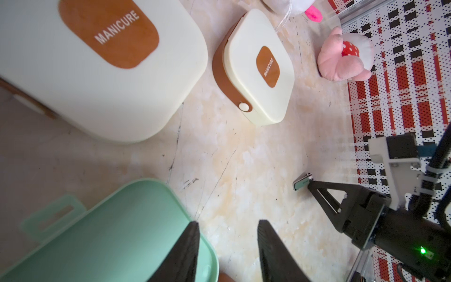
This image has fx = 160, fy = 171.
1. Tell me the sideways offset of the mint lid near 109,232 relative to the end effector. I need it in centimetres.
left by 7.2 cm
